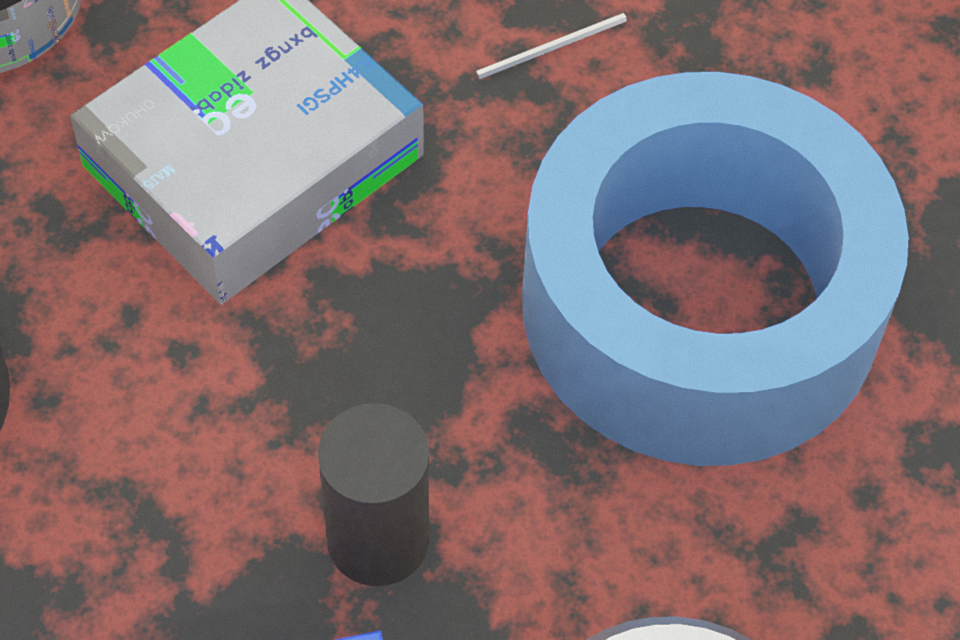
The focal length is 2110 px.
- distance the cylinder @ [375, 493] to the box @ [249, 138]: 14.7cm.
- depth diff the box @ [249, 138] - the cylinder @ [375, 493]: 9.2cm.
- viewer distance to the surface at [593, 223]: 65.7cm.
